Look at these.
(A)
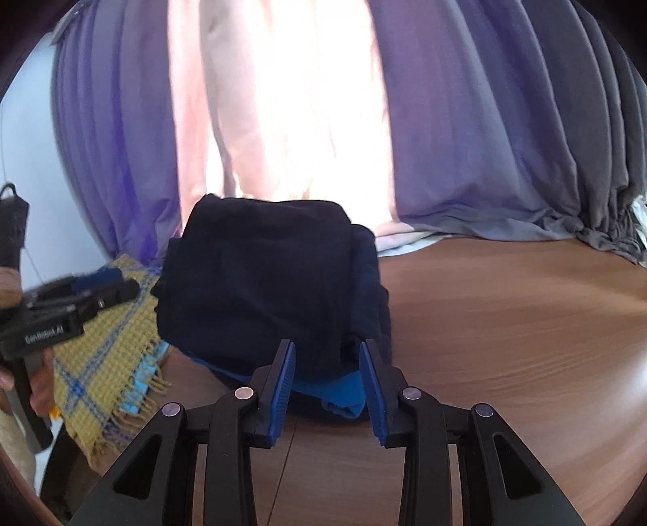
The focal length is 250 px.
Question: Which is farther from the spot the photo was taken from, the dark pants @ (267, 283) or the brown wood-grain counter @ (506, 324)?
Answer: The brown wood-grain counter

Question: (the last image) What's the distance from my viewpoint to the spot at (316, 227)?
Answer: 22.4 cm

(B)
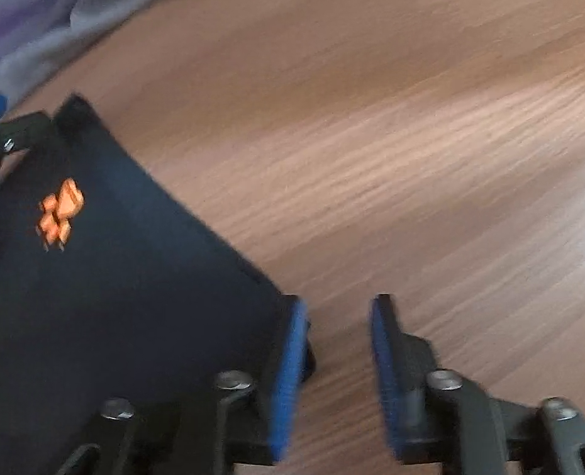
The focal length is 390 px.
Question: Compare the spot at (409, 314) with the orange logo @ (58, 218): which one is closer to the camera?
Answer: The spot at (409, 314)

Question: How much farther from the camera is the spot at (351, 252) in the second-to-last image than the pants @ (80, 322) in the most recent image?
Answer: 4.8 cm

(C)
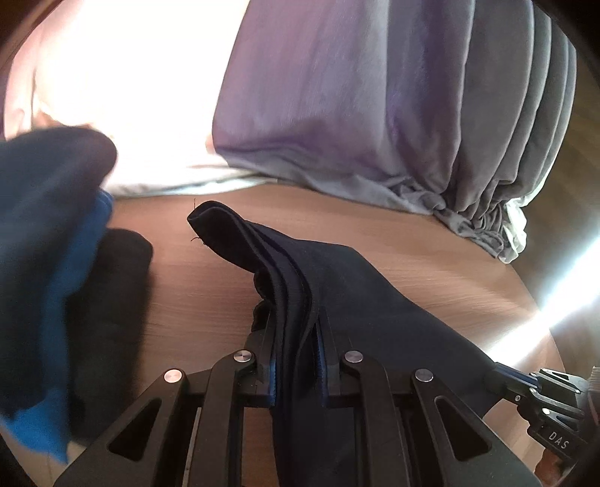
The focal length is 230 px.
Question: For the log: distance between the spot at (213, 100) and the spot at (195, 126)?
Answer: 5.0 cm

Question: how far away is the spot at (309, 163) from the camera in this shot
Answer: 38.4 cm

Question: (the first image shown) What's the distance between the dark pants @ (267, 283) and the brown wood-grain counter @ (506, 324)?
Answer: 31.7 cm

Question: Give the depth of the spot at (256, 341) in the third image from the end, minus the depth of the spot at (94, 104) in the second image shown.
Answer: -6.9 cm

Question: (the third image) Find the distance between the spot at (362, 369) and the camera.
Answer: 6.9 cm

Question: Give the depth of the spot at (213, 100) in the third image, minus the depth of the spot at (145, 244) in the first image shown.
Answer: -30.7 cm

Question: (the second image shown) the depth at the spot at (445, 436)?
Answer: 6.8 cm

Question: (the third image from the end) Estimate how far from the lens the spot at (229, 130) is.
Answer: 33.2 cm

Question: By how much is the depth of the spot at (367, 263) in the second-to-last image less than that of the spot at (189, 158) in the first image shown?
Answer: 25.9 cm

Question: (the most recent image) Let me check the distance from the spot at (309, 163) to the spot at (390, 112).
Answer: 19.1 cm

